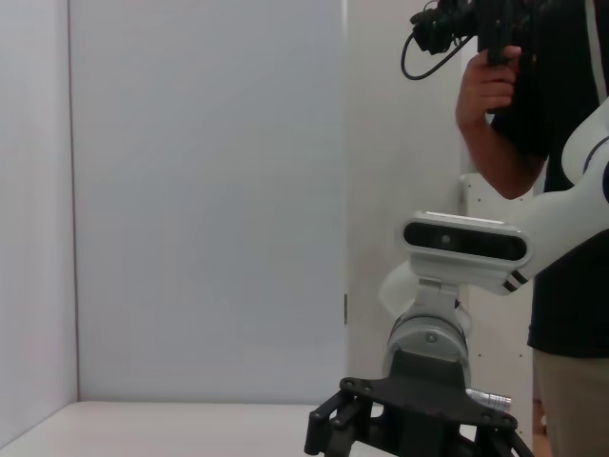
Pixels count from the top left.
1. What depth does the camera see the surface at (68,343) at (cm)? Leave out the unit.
79.6
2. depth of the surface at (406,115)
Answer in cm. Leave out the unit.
145.1
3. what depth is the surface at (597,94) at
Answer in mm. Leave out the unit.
715
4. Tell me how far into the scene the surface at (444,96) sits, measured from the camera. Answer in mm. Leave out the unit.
1479
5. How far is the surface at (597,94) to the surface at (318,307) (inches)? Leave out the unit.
17.3
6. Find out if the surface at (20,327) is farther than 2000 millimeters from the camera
no
